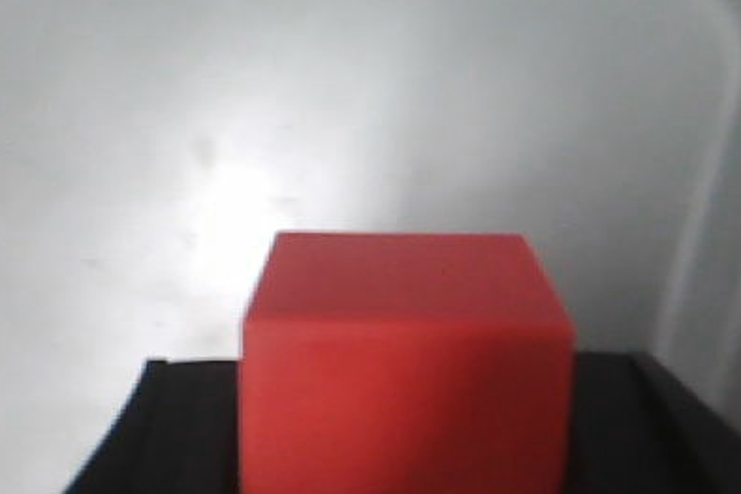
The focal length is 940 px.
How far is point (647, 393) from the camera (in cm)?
10.4
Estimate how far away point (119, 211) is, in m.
0.204
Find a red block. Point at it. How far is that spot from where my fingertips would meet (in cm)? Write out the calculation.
Where the fingertips would meet: at (392, 404), depth ≈ 12.0 cm
Red block: at (407, 359), depth ≈ 9.7 cm
Ahead = object depth - fingertip depth = 9.7 - 12.0 = -2.3 cm
Right of the fingertips ≈ 0.2 cm
Down from the fingertips ≈ -1.0 cm
Distance = sqrt(ahead^2 + right^2 + down^2) = sqrt((-2.3)^2 + 0.2^2 + (-1.0)^2) = 2.5 cm
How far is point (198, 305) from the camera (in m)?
0.202
